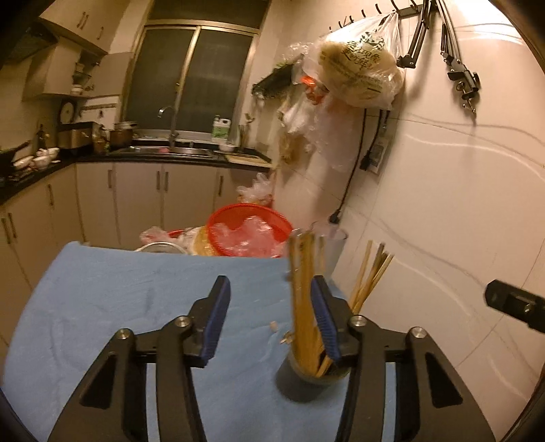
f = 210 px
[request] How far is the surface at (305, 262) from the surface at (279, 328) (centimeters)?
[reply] 18.2 centimeters.
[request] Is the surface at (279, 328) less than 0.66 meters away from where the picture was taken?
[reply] Yes.
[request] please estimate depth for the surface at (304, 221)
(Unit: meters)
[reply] 0.894 meters.
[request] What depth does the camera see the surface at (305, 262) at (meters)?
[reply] 0.224 meters.
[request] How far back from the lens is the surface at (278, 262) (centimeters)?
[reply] 52.8 centimeters.
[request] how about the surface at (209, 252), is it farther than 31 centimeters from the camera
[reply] Yes.
